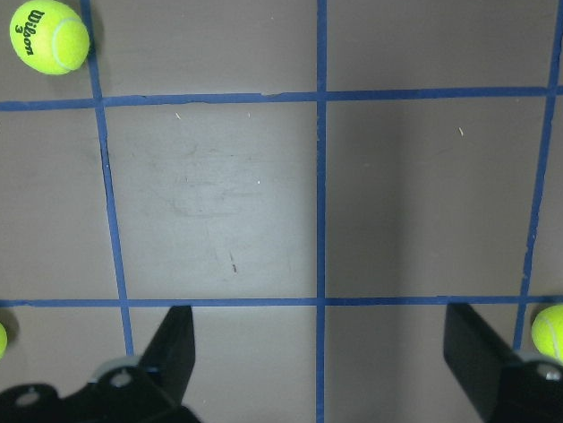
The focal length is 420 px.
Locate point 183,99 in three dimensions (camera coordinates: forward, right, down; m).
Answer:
(0.446, -0.104, -0.119)

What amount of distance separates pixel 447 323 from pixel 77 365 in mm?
533

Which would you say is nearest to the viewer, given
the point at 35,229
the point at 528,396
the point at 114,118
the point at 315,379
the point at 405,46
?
the point at 528,396

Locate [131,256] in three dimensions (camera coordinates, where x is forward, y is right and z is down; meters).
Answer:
(0.496, -0.177, 0.053)

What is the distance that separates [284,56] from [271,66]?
0.053ft

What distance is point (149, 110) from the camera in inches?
17.72

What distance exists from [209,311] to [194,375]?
0.311 ft

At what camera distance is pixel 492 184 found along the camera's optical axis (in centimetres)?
45.7

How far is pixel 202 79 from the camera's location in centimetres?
44.0

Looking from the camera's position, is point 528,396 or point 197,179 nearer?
point 528,396

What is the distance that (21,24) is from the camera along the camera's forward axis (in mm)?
376

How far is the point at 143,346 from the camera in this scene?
52.8cm

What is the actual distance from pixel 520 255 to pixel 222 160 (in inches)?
14.06

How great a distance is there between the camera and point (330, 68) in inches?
16.99

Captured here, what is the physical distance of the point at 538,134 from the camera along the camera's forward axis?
17.38 inches

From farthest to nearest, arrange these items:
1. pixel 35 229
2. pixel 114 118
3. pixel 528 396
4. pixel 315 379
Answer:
1. pixel 315 379
2. pixel 35 229
3. pixel 114 118
4. pixel 528 396

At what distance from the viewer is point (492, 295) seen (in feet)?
1.614

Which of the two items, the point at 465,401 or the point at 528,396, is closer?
the point at 528,396

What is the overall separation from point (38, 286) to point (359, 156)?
411mm

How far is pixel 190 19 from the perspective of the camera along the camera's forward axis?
424 millimetres

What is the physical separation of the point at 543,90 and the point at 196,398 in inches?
21.42

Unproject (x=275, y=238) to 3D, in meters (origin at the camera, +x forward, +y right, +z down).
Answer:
(0.483, -0.007, 0.031)

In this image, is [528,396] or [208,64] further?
[208,64]
